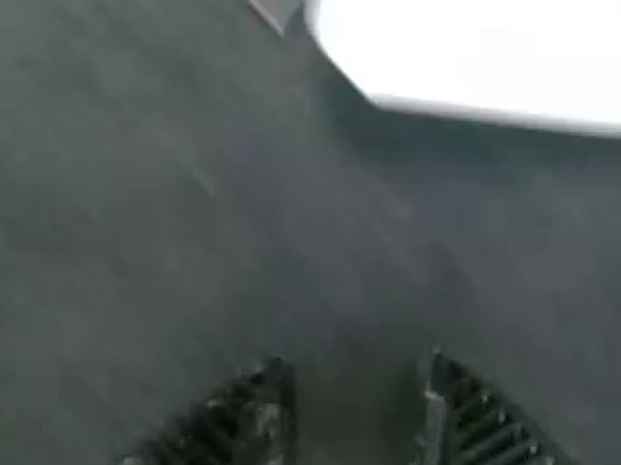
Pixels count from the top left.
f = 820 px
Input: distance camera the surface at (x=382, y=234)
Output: Looks like 124 mm.
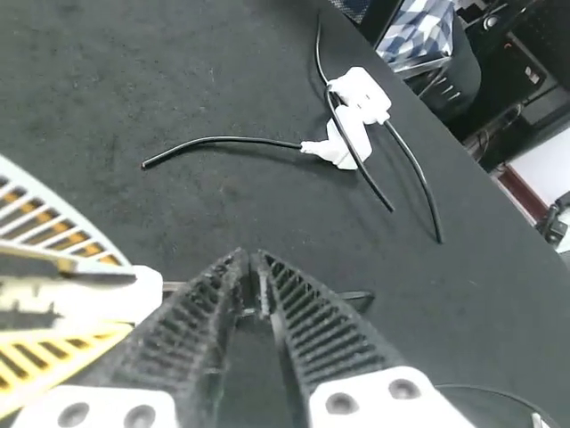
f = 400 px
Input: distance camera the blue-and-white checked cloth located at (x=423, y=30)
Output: Looks like 677 mm.
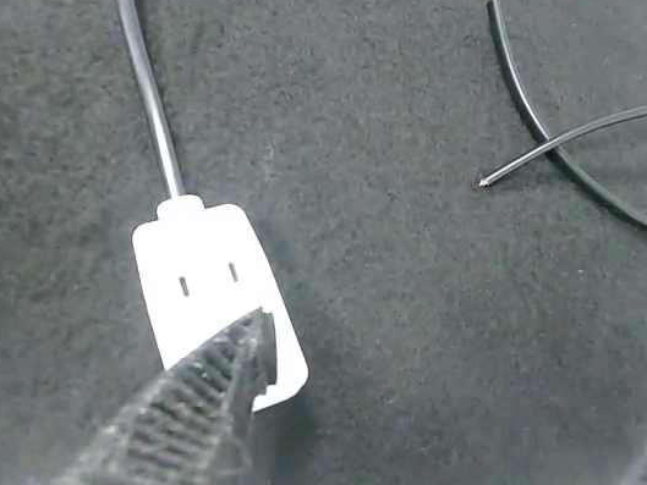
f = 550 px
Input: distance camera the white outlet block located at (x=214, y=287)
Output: Looks like 127 mm.
